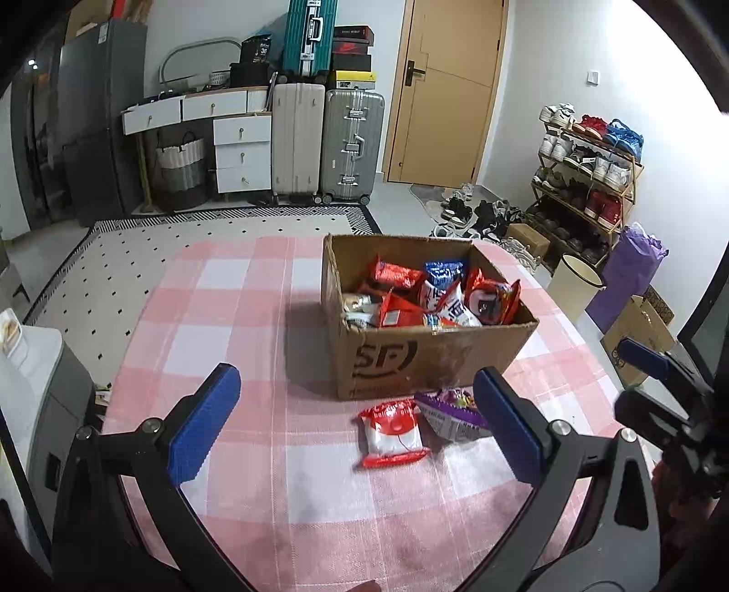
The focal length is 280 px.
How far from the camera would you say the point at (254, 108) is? Estimated at 133.6cm.
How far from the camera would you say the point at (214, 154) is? Estimated at 156.9cm.
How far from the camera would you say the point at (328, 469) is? Estimated at 21.8cm.
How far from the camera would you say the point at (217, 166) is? Estimated at 149.1cm.
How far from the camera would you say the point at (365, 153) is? Estimated at 163.5cm.
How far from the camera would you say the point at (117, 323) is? Estimated at 82.1cm.
